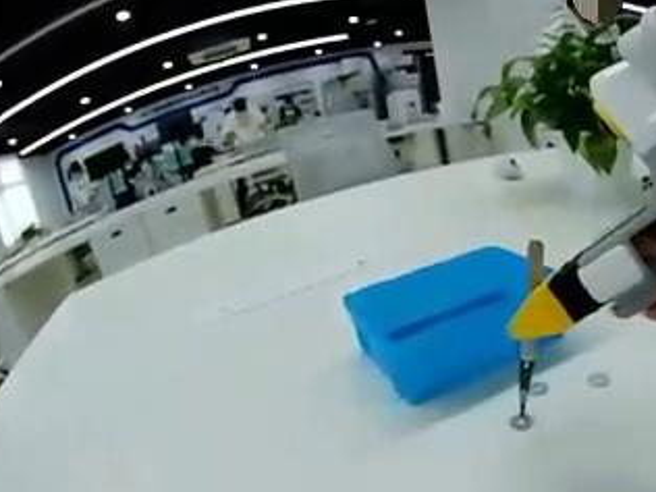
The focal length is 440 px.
Query: Point x=233, y=82 vs the plant at pixel x=557, y=82: is the first one farther from the camera?
Result: yes
Query: Which lies at the greater depth: point x=582, y=185 or point x=254, y=412?
Result: point x=582, y=185
Query: Check whether the distance from the camera to point x=443, y=304 exceeds 200 millimetres.
Result: yes
Query: Find which of point x=320, y=383 and point x=310, y=59 lies farther from the camera.
Result: point x=310, y=59
Query: Find the distance between point x=231, y=102 and the camera. Report lengths in mm. No need to be exact.
Result: 4958 millimetres
Query: Give the 3D distance separating point x=582, y=185 and the plant at pixel x=557, y=82. Report lengths in mm. No need to be exact.
Result: 201 millimetres
